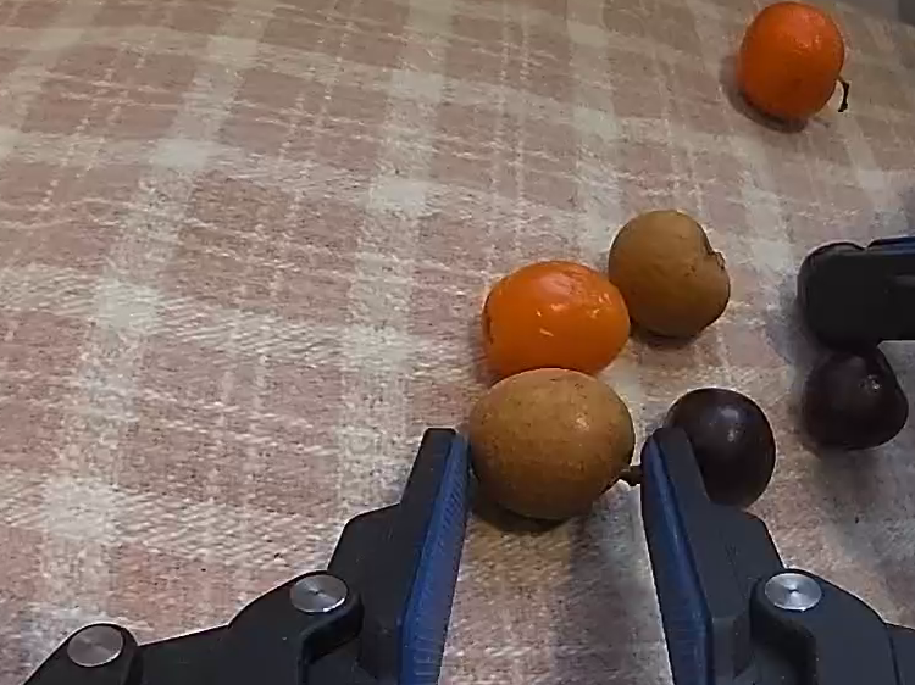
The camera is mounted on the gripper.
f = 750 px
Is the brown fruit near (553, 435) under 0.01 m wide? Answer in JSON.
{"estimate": false}
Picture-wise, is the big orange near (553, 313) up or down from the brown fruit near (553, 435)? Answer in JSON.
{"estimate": "up"}
